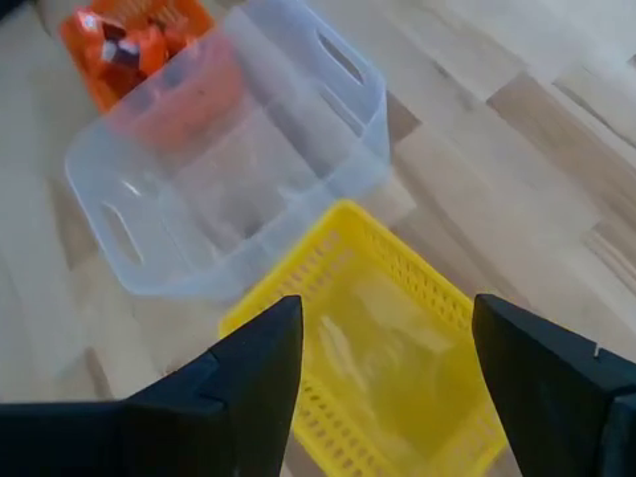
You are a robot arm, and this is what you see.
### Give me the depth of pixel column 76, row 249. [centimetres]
38.8

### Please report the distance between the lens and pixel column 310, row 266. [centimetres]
27.2

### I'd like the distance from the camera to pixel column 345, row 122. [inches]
13.5

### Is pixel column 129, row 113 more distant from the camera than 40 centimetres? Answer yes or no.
no

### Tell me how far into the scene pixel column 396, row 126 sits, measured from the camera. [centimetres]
32.8

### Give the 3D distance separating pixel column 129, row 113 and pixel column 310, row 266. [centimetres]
17.8

